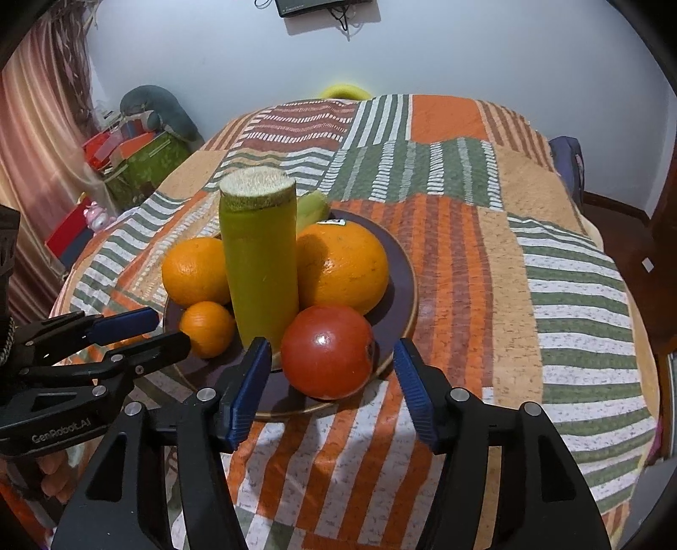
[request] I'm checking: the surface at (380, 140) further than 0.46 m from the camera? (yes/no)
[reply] No
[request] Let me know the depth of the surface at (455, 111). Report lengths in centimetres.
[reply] 31.9 cm
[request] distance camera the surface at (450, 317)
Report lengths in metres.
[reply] 0.160 m
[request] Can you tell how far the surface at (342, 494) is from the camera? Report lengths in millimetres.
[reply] 108 mm
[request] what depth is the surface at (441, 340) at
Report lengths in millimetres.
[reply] 152 mm
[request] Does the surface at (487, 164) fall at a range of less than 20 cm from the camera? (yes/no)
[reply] No
